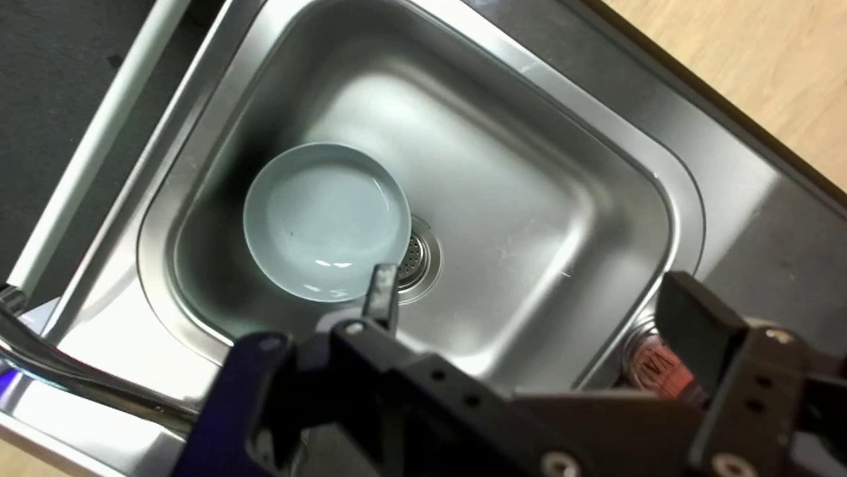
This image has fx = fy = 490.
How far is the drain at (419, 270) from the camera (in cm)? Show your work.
Actual span ~ 9.7 cm
Endpoints: (411, 301), (430, 228)
Span in pixels = sqrt((430 - 411)**2 + (301 - 228)**2) = 75 px
Depth = focal length * actual span / span in pixels = 490 * 9.7 / 75 = 63.4 cm
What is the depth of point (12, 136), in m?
1.378
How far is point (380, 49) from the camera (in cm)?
53.8
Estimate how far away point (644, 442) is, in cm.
8.6
